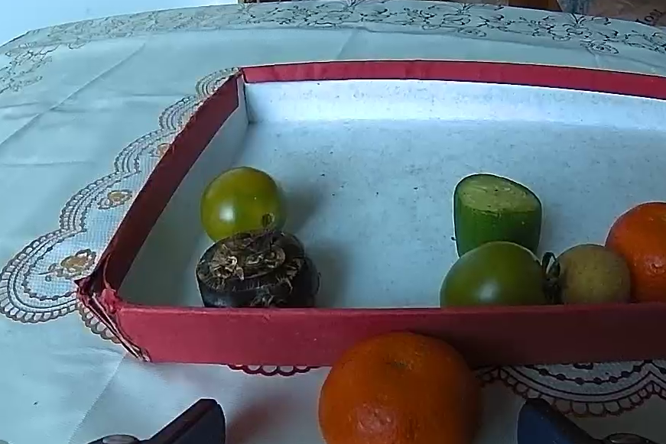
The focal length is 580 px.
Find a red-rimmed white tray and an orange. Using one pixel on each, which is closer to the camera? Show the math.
Red-rimmed white tray: pixel (368, 147), depth ≈ 29.6 cm
Orange: pixel (401, 398), depth ≈ 13.5 cm
Compare the depths: 13.5 < 29.6
Answer: orange
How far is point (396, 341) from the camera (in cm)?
14.9
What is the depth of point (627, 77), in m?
0.301
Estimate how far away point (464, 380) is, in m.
0.144
